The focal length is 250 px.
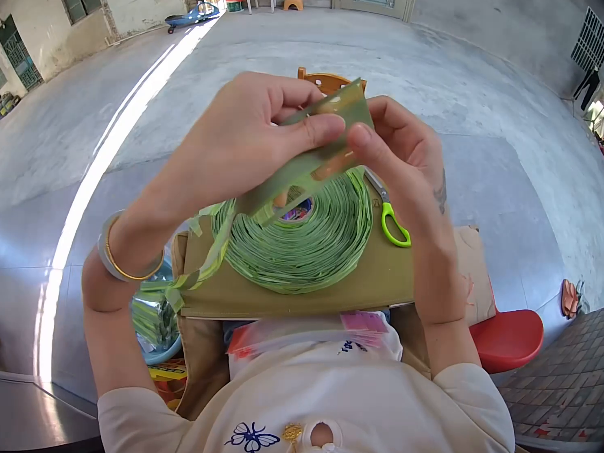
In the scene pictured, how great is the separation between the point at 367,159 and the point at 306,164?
3.9 cm

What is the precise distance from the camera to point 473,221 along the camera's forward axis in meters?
1.077

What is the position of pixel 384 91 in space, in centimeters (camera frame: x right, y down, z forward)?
(60.5, -96.4, 153.8)

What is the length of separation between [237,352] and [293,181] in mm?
345

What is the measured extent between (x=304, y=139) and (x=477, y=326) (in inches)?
28.05

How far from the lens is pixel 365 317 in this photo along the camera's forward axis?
420 millimetres

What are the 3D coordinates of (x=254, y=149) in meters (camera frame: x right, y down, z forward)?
(-0.024, -0.039, 0.120)

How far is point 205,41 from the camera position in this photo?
1985 mm

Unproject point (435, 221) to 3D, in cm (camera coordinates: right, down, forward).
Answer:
(9.7, -0.3, 16.2)

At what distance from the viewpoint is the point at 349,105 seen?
144 millimetres

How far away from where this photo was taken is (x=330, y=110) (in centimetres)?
14.6

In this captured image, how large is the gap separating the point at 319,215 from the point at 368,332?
221mm

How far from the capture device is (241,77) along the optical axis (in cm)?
11.7

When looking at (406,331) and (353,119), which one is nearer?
(353,119)

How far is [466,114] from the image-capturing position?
60.90 inches

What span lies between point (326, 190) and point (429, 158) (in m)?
0.323

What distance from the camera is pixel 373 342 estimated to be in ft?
1.207

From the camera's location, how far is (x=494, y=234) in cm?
99.6

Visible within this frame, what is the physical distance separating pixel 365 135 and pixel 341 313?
0.358 meters
